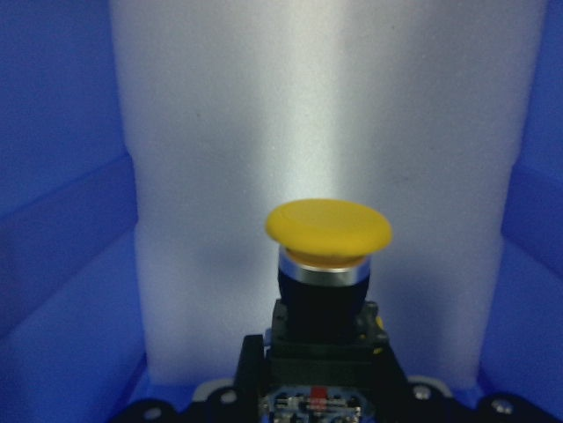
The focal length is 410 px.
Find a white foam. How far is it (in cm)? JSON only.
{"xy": [385, 106], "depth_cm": 17.5}
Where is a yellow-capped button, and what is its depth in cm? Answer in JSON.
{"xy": [323, 231], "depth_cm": 12.9}
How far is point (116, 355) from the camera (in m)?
0.185
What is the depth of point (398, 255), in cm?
19.6
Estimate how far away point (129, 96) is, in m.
0.178
